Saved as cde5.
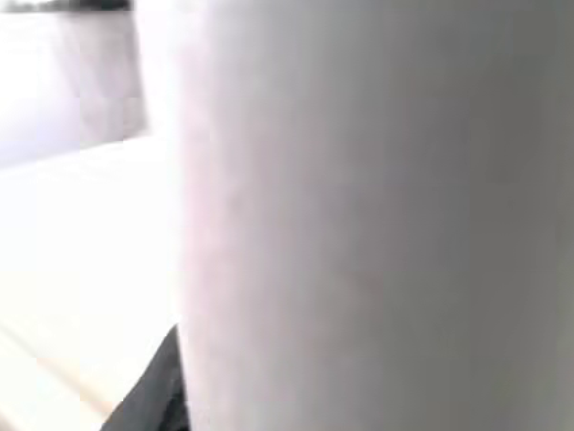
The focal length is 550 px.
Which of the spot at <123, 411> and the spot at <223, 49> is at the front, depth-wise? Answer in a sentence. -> In the comparison between the spot at <123, 411> and the spot at <223, 49>, the closer to the camera is the spot at <223, 49>.
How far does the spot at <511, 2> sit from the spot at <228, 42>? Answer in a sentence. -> The Euclidean distance from the spot at <228, 42> to the spot at <511, 2> measures 2.2 cm.
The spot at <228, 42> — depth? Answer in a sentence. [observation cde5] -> Relative to the camera, the spot at <228, 42> sits at a depth of 4.6 cm.
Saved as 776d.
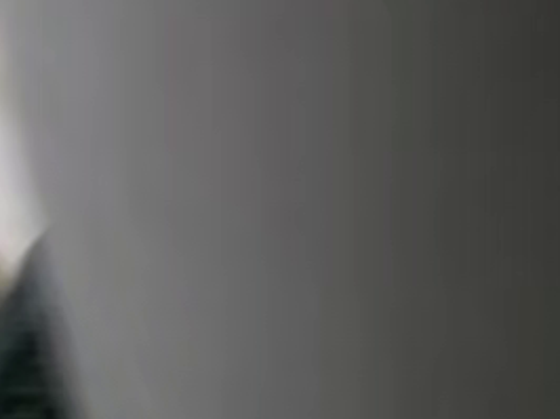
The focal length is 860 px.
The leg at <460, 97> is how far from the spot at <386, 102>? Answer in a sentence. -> As the crow flies, the spot at <386, 102> to the leg at <460, 97> is 0.4 cm.
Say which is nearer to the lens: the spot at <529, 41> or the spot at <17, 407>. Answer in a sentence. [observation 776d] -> From the camera's viewpoint, the closer of the spot at <529, 41> and the spot at <17, 407> is the spot at <529, 41>.
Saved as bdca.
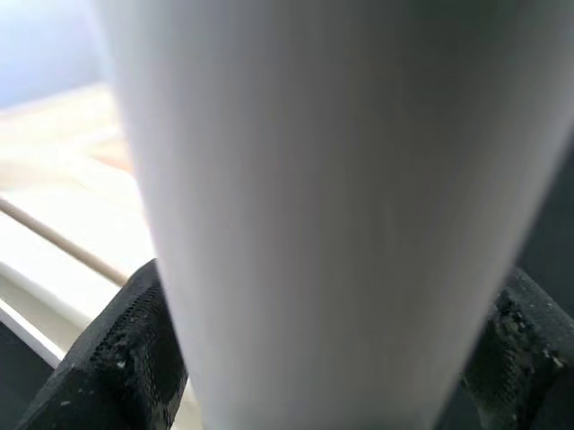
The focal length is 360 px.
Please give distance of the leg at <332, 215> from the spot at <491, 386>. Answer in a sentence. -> The distance from the leg at <332, 215> to the spot at <491, 386> is 5.1 cm.
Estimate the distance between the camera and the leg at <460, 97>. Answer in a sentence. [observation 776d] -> The camera is separated from the leg at <460, 97> by 4.7 cm.
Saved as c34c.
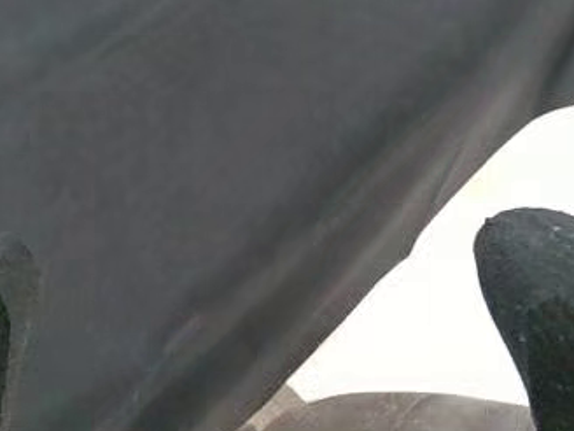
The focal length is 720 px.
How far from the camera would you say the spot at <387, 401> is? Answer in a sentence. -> The distance between the camera and the spot at <387, 401> comes out to 45.4 cm.
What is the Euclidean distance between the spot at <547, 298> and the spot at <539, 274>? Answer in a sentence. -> The distance from the spot at <547, 298> to the spot at <539, 274> is 0.4 cm.
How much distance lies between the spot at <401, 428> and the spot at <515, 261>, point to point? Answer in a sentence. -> The real-world distance between the spot at <401, 428> and the spot at <515, 261> is approximately 34.7 cm.
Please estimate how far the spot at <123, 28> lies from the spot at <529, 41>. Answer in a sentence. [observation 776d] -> In the real scene, the spot at <123, 28> and the spot at <529, 41> are separated by 2.3 cm, point to point.
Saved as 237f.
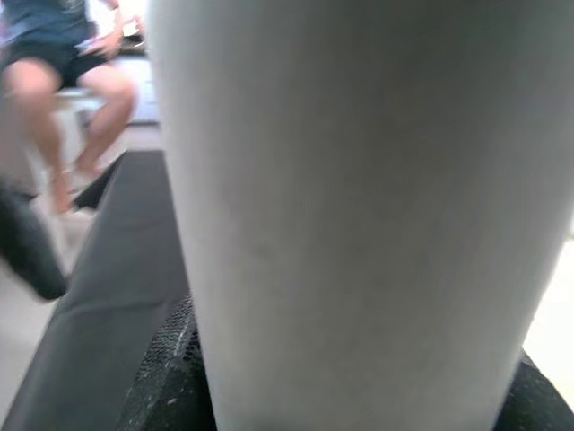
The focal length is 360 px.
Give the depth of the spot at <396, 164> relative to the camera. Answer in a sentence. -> The distance between the lens and the spot at <396, 164> is 3.6 cm.
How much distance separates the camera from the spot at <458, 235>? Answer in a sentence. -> The image puts the spot at <458, 235> at a depth of 3.9 cm.
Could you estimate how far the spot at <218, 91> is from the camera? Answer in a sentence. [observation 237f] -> The camera sees the spot at <218, 91> at a depth of 3.8 cm.
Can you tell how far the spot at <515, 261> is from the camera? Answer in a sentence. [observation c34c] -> The distance between the camera and the spot at <515, 261> comes out to 9.7 cm.
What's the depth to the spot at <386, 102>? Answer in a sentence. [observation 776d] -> The image puts the spot at <386, 102> at a depth of 4.8 cm.
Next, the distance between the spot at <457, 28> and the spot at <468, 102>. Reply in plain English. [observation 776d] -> Straight-line distance, the spot at <457, 28> to the spot at <468, 102>: 0.4 cm.
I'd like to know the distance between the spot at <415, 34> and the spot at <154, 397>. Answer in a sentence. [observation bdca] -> Measured in 3D, the distance from the spot at <415, 34> to the spot at <154, 397> is 6.9 cm.
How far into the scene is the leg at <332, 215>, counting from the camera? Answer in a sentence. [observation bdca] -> Along the camera's viewing axis, the leg at <332, 215> is 4.2 cm out.
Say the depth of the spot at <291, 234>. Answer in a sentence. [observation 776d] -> Measured from the camera, the spot at <291, 234> is 5.4 cm away.
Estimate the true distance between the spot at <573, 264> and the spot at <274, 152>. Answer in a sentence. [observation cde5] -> The direct distance between the spot at <573, 264> and the spot at <274, 152> works out to 2.8 cm.
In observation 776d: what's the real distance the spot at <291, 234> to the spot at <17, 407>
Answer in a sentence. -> Measured point to point, the spot at <291, 234> and the spot at <17, 407> are 2.7 cm apart.
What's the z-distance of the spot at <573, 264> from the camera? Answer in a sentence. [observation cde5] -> The image puts the spot at <573, 264> at a depth of 4.7 cm.
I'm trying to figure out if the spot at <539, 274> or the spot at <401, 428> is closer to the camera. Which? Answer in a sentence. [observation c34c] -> For the spot at <539, 274> versus the spot at <401, 428>, closer to the camera is the spot at <539, 274>.
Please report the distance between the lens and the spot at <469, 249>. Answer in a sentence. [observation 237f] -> Seen from the camera, the spot at <469, 249> lies at a depth of 4.1 cm.
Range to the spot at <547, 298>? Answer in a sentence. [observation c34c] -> The camera sees the spot at <547, 298> at a depth of 8.8 cm.
